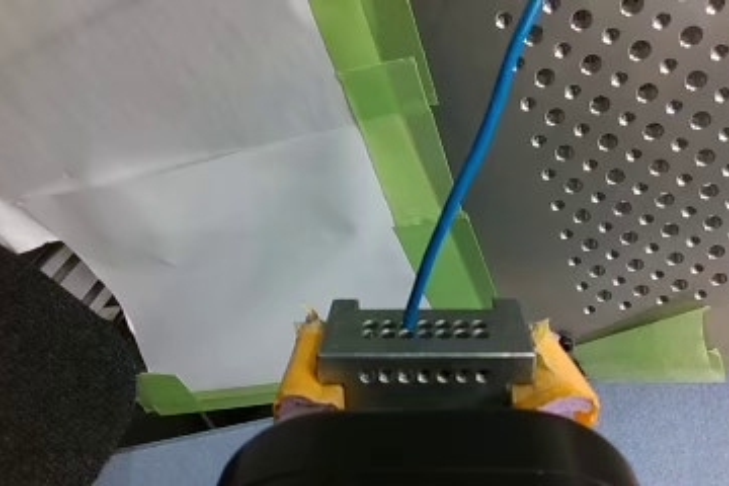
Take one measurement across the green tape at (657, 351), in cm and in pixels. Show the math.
Physical size ≈ 7.1 cm
Opposite edges: (595, 378), (706, 346)
Apparent size = √((706 − 595)² + (378 − 346)²) = 116 px
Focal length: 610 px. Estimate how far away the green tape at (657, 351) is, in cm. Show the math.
Distance from the camera = focal length × physical size / apparent size = 610 × 7.1 / 116 = 37.3 cm
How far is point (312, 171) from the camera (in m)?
0.333
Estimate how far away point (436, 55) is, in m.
0.276
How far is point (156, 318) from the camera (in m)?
0.469
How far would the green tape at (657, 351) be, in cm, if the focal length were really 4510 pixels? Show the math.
Distance from the camera = focal length × physical size / apparent size = 4510 × 7.1 / 116 = 276.0 cm
